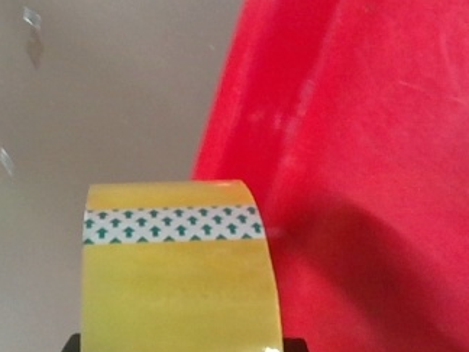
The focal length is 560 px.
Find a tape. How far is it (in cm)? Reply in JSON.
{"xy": [180, 351], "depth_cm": 12.9}
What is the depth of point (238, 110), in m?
0.234
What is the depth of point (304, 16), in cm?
22.6
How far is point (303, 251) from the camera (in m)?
0.245
